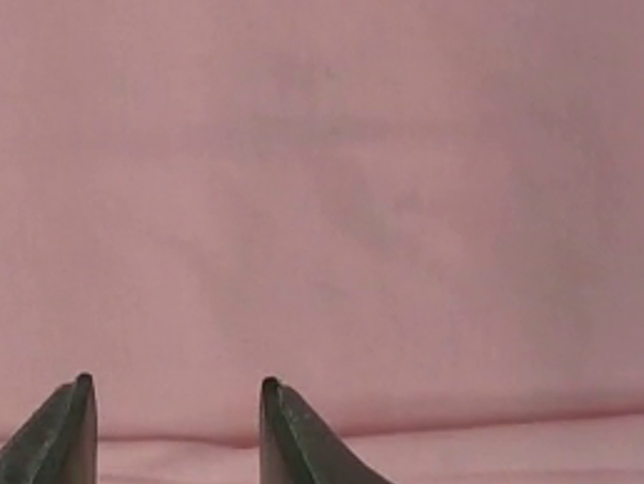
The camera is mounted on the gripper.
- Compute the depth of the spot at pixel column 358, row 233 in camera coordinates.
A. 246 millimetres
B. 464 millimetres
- A
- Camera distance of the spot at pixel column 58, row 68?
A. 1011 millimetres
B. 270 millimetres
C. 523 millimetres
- B
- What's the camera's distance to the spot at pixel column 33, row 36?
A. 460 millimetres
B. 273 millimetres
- B
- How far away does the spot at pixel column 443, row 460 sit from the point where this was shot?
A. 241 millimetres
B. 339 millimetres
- A
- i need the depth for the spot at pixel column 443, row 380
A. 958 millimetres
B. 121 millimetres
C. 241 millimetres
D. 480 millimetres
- C
